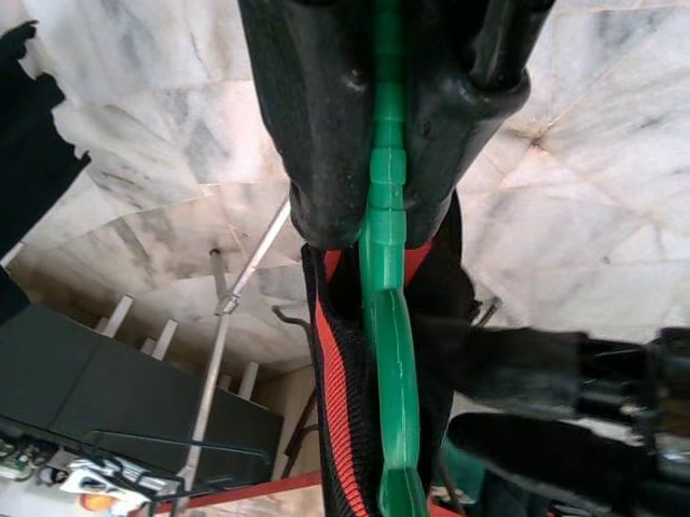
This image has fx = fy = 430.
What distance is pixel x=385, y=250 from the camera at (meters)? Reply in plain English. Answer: Looking through the camera, pixel x=385, y=250 is about 0.071 m away.
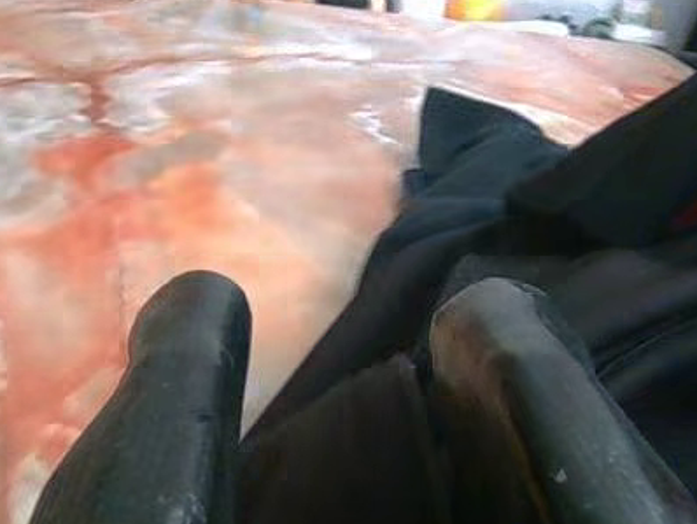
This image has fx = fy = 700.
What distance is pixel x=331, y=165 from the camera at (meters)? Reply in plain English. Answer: Looking through the camera, pixel x=331, y=165 is about 0.326 m away.
